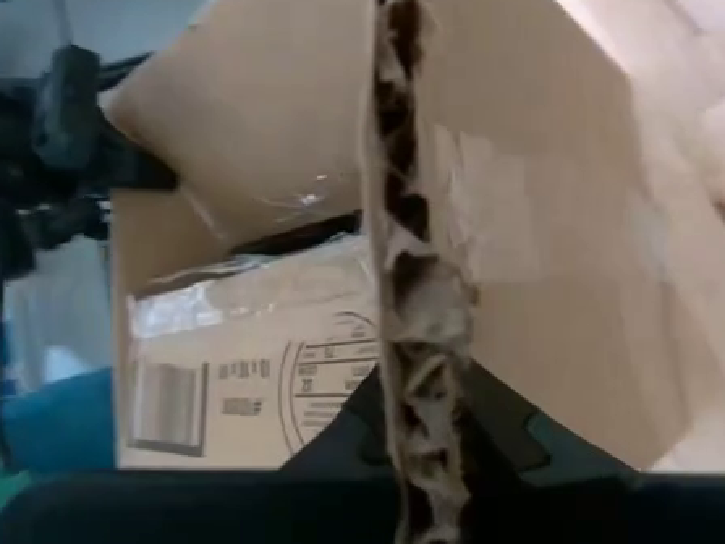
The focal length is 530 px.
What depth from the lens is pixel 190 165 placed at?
367mm

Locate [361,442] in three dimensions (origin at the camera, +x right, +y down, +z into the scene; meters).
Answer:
(0.000, 0.021, 0.064)

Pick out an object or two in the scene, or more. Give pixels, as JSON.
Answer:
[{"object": "paler inner carton", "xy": [258, 382]}]

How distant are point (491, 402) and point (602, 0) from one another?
1.358 ft

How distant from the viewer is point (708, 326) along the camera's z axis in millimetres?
338

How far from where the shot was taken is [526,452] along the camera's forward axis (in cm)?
6.2

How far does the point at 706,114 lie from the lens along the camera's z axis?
0.34 metres

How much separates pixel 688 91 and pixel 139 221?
0.38m

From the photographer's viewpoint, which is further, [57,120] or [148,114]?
[148,114]

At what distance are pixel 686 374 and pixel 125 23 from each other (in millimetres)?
2809

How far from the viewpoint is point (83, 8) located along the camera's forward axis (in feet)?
9.18

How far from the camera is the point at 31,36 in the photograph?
3.29 m

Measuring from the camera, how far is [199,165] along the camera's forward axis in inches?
14.47

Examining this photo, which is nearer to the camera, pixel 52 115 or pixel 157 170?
pixel 52 115

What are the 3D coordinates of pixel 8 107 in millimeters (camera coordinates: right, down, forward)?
(-192, -89, 285)

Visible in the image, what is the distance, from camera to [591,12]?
0.39 m

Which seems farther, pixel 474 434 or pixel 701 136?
pixel 701 136

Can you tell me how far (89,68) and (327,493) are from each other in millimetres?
284
